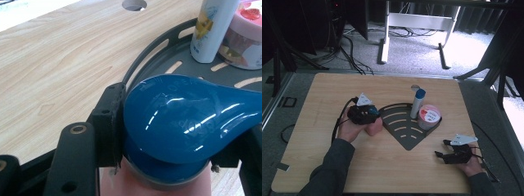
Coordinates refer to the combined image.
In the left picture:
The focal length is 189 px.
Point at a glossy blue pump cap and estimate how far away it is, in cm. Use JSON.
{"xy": [194, 118], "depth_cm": 6.8}
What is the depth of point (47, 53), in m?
0.284
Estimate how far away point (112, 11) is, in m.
0.357
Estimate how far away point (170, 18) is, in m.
0.349
